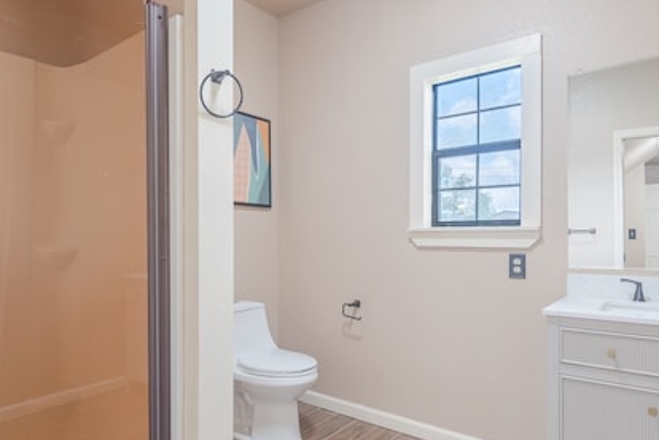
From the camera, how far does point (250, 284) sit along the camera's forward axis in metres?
2.97

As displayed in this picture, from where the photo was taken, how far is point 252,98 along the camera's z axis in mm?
3017

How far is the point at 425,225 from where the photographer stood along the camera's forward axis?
95.7 inches

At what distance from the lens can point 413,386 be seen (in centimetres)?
244

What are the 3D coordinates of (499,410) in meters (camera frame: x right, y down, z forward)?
(0.87, 0.97, 2.10)

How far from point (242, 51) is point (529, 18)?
1783mm

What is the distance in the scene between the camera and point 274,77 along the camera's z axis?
3.18m

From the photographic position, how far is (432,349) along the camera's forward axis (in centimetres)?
236

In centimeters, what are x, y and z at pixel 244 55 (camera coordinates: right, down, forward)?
(-55, -109, 297)

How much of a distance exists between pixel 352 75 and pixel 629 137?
63.2 inches

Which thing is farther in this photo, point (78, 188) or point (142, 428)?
point (78, 188)

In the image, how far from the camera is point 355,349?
2705mm

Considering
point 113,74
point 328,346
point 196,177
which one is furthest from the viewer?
point 328,346

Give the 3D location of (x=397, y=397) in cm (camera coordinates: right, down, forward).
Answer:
(41, 106, 250)

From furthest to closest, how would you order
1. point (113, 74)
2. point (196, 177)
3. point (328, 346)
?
point (328, 346) > point (113, 74) > point (196, 177)

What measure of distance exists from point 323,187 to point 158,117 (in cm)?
144

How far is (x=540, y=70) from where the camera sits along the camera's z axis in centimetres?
203

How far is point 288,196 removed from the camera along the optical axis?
10.2ft

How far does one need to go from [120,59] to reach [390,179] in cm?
147

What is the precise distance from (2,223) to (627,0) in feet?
9.36

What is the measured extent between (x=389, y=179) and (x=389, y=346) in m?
1.00

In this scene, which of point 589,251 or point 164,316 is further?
point 589,251

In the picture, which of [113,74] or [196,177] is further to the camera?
[113,74]
